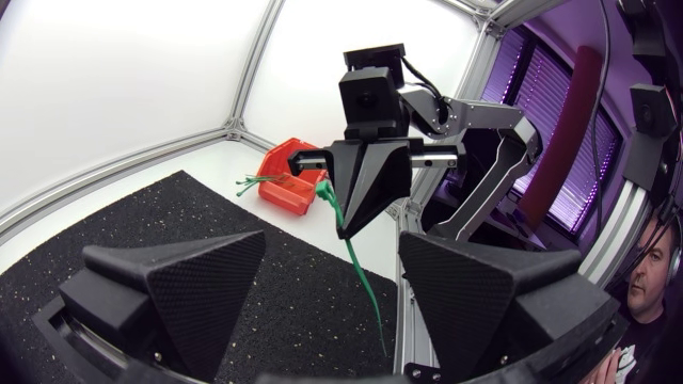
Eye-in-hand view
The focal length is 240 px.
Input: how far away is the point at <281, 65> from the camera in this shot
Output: Approximately 31.1 inches
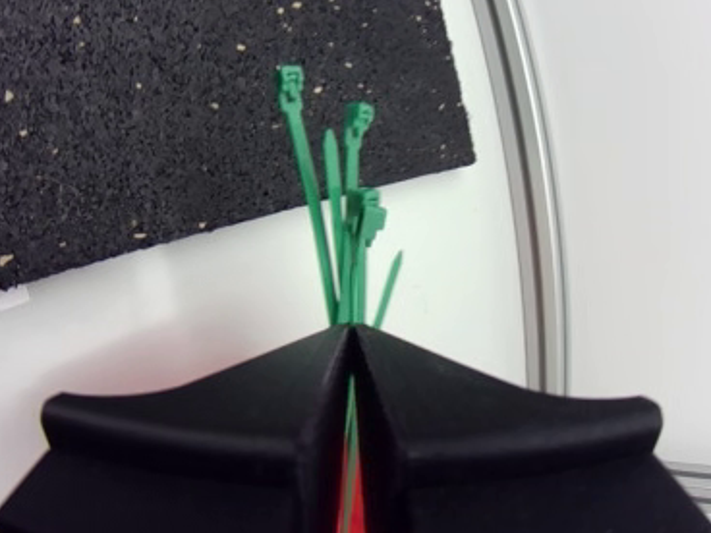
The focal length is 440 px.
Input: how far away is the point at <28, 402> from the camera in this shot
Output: Approximately 5.4 inches
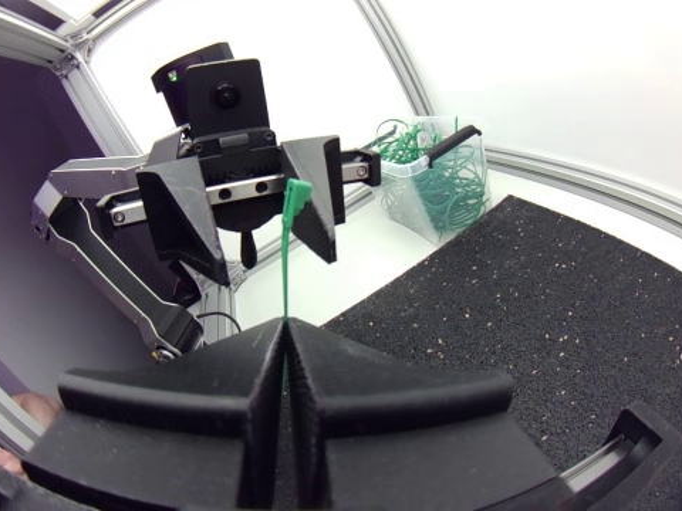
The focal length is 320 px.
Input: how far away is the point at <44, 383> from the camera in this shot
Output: Approximately 36.3 inches
